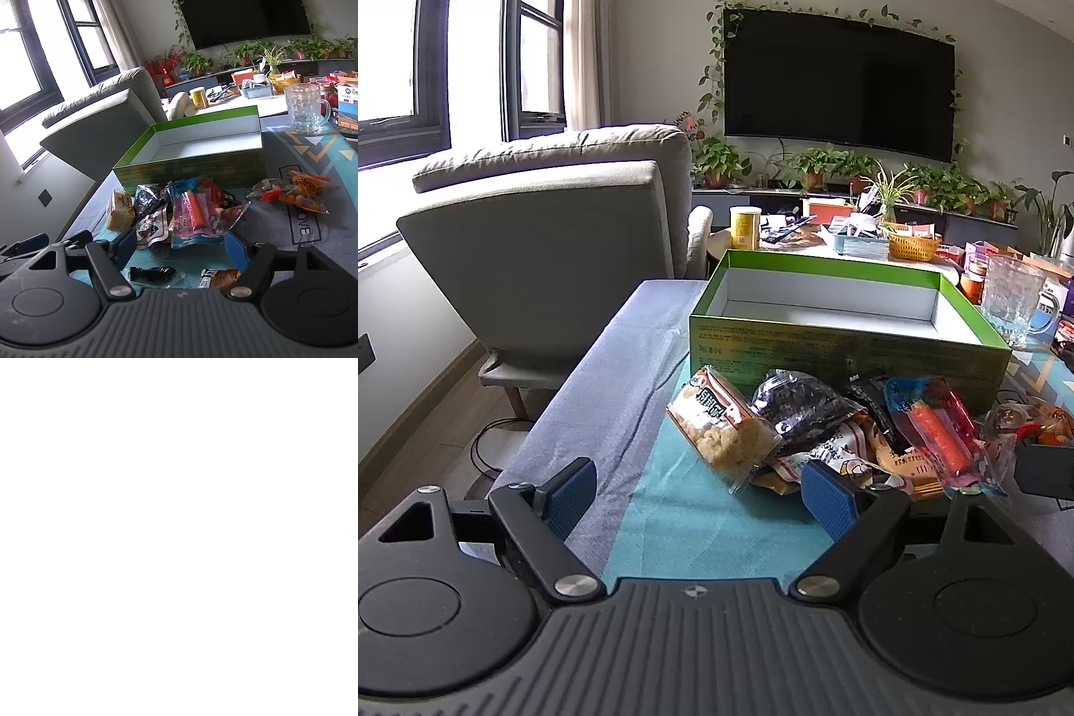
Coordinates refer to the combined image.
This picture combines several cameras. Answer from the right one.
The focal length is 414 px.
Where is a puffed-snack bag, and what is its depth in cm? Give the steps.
Location: (724, 424)
Endpoints: (697, 450), (745, 403)
Span in pixels = √((745 - 697)² + (450 - 403)²) = 67 px
Physical span ≈ 4.1 cm
Distance from the camera = focal length · physical span / span in pixels = 414 · 4.1 / 67 = 25.3 cm
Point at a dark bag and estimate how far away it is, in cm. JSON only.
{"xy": [801, 408], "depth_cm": 27.1}
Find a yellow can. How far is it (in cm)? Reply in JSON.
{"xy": [744, 227], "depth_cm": 107.6}
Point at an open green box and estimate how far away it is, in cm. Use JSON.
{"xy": [834, 353], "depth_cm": 30.7}
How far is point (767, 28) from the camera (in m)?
1.92
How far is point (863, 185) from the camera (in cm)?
227.1
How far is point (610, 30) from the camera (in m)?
1.95
